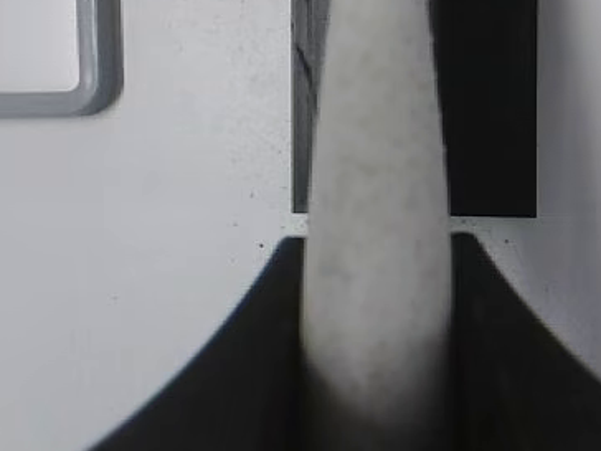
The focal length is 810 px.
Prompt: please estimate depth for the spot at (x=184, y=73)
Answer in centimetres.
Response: 27.3 cm

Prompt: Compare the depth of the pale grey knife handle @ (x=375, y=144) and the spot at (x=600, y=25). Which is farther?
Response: the spot at (x=600, y=25)

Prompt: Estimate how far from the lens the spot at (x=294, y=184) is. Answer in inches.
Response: 10.6 in

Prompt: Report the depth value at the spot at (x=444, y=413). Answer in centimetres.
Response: 9.0 cm

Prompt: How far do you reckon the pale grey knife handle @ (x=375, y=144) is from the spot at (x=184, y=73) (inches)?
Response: 7.4 in

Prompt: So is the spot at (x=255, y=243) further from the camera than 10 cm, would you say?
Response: yes

